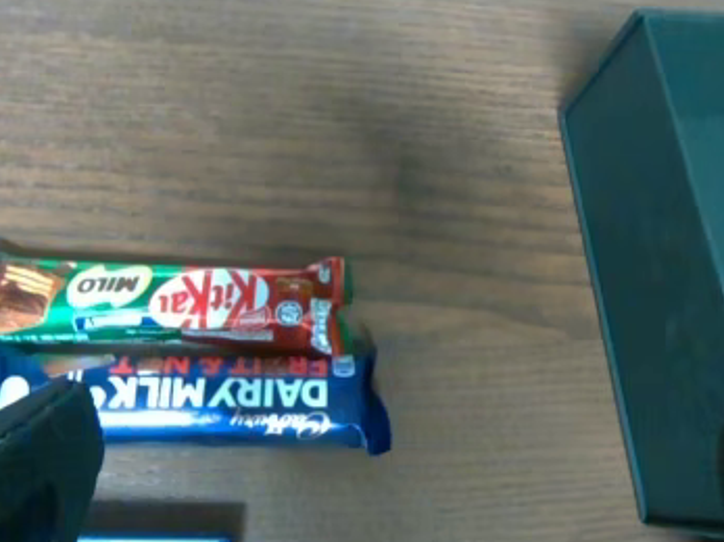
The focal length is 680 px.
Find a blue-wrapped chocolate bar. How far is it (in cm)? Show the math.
Position in the image: (211, 399)
Edges: (170, 440), (172, 355)
Size in the image = √((172 − 170)² + (440 − 355)²) = 85 px
Actual size ≈ 2.8 cm
Depth = focal length × actual size / size in the image = 680 × 2.8 / 85 = 22.4 cm
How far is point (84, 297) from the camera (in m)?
0.232
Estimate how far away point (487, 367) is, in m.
0.269
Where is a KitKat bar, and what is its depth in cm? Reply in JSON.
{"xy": [38, 297], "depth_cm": 23.1}
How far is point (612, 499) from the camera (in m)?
0.257
